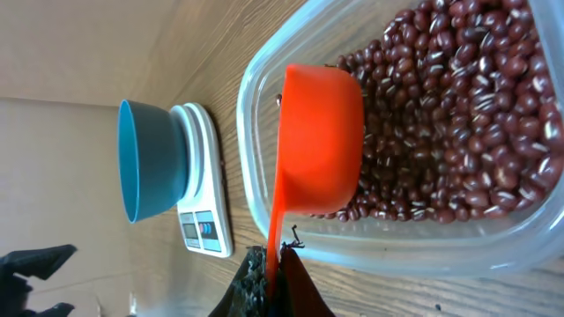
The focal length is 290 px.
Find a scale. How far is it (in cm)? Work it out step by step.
Location: (203, 211)
Endpoints: (187, 103), (208, 254)
Apparent size = sqrt((208 - 187)**2 + (254 - 103)**2) = 152 px
Physical size ~ 21.0 cm
Distance from the camera = focal length * physical size / apparent size = 290 * 21.0 / 152 = 40.1 cm
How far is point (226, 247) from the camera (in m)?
0.353
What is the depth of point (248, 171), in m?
0.180
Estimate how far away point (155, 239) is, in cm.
71.0
